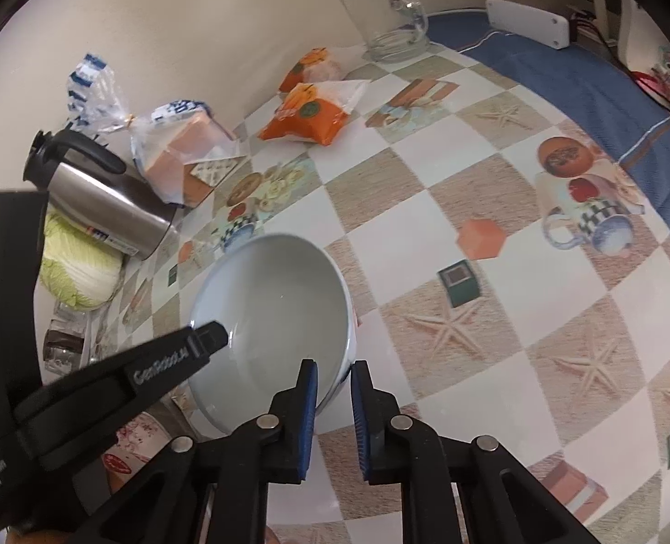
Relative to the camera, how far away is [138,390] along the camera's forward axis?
0.064 meters

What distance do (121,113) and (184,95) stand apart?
140 mm

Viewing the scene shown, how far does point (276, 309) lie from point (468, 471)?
131 millimetres

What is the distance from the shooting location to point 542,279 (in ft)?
0.423

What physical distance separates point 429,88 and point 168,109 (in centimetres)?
30.1

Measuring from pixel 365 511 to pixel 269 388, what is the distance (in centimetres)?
9.7

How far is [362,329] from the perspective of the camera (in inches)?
6.77

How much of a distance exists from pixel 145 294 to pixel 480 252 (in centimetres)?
40.2

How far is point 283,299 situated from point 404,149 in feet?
0.507

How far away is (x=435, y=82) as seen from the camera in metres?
0.229

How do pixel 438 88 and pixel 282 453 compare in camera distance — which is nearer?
pixel 282 453

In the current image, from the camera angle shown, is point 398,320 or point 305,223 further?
point 305,223

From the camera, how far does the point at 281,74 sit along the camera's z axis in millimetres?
363

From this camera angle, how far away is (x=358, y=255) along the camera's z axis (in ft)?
0.634

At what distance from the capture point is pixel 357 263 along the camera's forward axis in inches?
7.53

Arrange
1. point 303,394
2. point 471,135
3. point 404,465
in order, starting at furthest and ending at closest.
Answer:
point 471,135 > point 303,394 > point 404,465

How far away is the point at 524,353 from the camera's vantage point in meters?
0.120

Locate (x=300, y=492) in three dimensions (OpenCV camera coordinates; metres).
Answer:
(-0.022, 0.144, 0.143)

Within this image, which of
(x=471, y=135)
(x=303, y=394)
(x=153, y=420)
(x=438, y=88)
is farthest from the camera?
(x=438, y=88)

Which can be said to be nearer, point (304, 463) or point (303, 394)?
point (304, 463)

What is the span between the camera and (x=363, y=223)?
20.1 cm

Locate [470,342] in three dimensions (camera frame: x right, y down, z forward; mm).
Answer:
(74, 37, 138)

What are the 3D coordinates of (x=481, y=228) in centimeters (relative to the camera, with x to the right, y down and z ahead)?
(9.1, -2.8, 15.8)
